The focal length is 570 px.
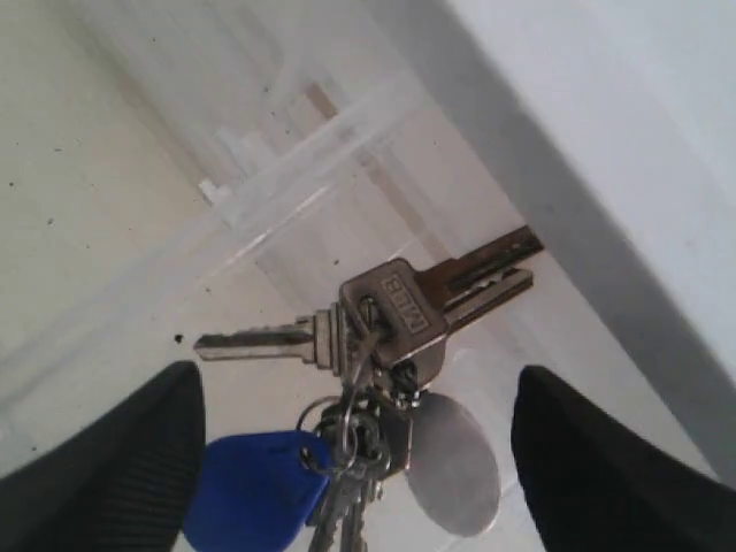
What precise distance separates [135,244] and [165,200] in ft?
0.083

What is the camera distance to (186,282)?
0.276m

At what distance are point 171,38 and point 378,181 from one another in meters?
0.129

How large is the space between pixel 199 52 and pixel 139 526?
25.6cm

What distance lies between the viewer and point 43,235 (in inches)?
10.21

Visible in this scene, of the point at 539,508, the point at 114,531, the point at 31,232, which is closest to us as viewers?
the point at 114,531

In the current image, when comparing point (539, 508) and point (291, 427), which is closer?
point (539, 508)

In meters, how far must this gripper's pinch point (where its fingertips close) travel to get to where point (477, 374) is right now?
0.213

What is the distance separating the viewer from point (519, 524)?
0.315m

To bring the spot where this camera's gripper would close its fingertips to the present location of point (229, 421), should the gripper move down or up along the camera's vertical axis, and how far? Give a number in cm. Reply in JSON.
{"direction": "down", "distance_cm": 5.0}

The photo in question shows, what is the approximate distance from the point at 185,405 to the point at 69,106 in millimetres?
218

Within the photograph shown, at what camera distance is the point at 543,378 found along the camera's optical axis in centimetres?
10.9

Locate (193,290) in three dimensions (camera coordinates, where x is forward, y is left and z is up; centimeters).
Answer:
(27.6, 8.4, -1.9)

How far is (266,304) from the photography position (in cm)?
28.7

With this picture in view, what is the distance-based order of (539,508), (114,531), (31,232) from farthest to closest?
1. (31,232)
2. (539,508)
3. (114,531)

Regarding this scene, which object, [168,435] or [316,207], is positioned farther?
[316,207]

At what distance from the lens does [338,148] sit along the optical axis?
311 millimetres

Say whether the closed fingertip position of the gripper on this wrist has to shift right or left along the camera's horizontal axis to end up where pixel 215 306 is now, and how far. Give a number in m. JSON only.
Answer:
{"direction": "left", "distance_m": 0.073}

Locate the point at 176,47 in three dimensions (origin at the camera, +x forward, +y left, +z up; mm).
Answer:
(291, 97, 104)

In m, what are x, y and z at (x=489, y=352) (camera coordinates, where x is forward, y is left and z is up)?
(0.325, -0.070, -0.058)

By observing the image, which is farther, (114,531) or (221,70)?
(221,70)

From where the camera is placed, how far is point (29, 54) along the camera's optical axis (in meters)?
0.269

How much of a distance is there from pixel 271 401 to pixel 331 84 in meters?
0.172

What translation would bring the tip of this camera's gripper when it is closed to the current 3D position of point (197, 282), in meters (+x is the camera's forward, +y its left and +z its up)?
(0.157, 0.082, 0.017)

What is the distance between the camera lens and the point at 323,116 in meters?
0.310

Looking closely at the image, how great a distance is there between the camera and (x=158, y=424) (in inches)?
3.73

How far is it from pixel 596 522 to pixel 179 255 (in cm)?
23.2
